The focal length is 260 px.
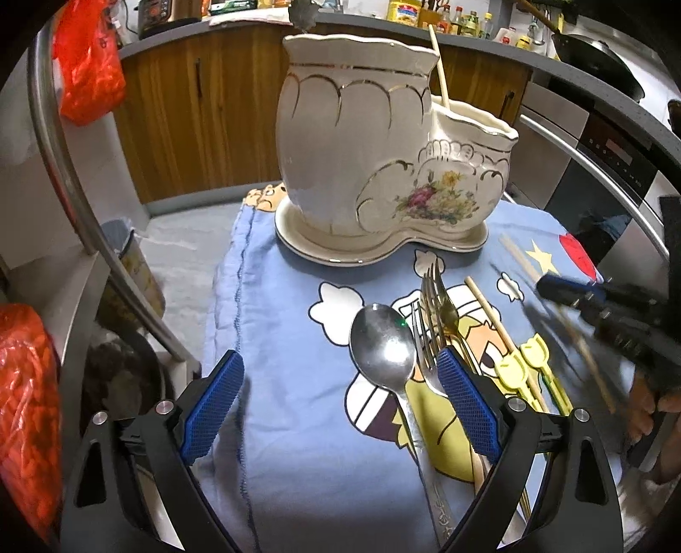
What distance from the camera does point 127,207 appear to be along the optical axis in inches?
29.90

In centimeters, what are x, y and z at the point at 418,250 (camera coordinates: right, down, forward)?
(6.5, -2.6, 21.2)

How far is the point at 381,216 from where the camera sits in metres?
0.155

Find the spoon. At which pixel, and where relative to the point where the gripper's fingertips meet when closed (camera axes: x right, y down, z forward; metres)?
(383, 344), offset (0.025, 0.002, 0.016)

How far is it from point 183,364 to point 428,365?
22.98 inches

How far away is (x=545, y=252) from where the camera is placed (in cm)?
23.8

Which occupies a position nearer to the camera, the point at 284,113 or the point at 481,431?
the point at 481,431

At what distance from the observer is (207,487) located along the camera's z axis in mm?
91

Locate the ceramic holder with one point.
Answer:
[361,149]

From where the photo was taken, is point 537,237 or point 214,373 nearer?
point 214,373

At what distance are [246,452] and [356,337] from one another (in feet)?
0.296

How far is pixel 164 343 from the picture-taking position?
438mm

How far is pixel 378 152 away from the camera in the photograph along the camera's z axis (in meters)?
0.115

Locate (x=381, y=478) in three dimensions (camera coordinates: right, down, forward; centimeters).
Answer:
(2.1, 10.2, 10.6)

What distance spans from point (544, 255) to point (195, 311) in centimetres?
85.6

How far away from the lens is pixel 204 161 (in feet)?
2.790

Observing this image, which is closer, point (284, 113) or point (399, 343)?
point (284, 113)

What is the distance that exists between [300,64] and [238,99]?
875mm

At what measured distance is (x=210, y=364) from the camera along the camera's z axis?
13.7cm
